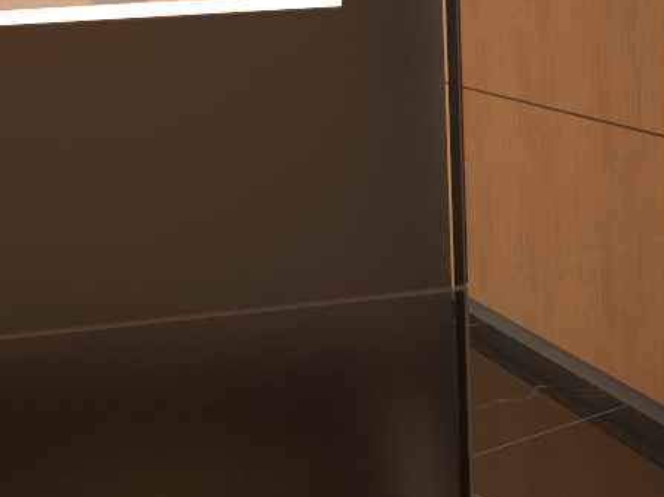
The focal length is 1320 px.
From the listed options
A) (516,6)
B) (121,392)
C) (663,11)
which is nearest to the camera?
(663,11)

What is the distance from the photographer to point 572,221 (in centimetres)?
195

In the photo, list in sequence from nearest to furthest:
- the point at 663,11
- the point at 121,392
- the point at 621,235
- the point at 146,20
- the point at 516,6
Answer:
the point at 663,11
the point at 621,235
the point at 516,6
the point at 146,20
the point at 121,392

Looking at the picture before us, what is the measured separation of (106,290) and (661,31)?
3.53 ft

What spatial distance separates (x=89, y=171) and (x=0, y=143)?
0.15m

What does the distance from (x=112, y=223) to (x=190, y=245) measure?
0.45 ft

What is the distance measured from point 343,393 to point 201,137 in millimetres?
540

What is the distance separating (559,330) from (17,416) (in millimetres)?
953

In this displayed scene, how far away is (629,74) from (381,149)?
2.11 feet

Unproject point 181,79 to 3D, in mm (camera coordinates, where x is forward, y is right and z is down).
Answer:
(2222, -249, -283)

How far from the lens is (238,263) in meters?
2.32

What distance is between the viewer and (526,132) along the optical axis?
80.5 inches

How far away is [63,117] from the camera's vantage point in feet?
7.23

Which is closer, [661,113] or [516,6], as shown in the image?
[661,113]

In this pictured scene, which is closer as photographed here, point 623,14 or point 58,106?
point 623,14

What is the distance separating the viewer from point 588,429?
6.52 feet

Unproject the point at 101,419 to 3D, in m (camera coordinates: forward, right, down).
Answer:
(2.34, -0.40, 0.30)

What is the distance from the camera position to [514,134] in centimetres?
208

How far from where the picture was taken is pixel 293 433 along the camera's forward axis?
2411 millimetres

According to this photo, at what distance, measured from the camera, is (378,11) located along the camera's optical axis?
2.25 m

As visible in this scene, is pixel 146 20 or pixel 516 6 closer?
pixel 516 6

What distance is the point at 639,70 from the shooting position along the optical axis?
1727mm

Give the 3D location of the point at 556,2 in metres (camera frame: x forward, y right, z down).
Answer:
(1.90, 0.33, -0.36)
